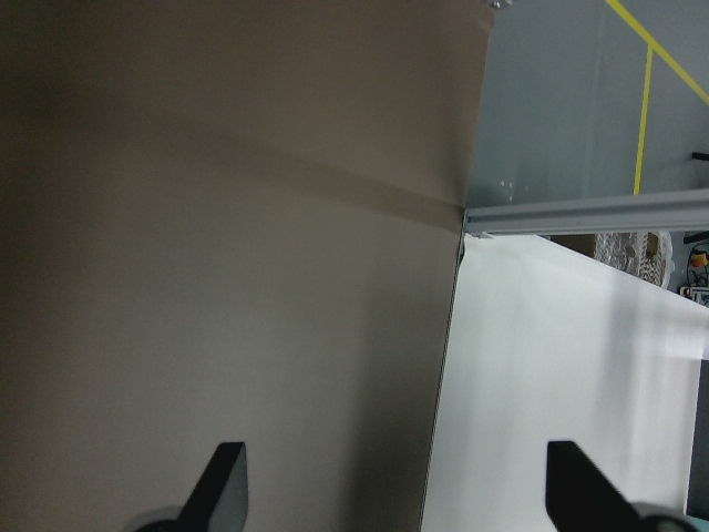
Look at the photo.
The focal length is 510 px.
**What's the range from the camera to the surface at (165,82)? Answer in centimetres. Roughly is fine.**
about 43 cm

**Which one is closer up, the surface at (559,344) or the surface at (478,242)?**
the surface at (478,242)

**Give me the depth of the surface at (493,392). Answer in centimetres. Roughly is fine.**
about 70 cm

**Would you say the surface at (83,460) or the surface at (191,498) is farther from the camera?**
the surface at (83,460)

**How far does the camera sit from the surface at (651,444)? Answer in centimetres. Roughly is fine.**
about 101 cm

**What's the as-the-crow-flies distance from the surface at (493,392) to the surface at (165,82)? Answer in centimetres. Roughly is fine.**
about 55 cm

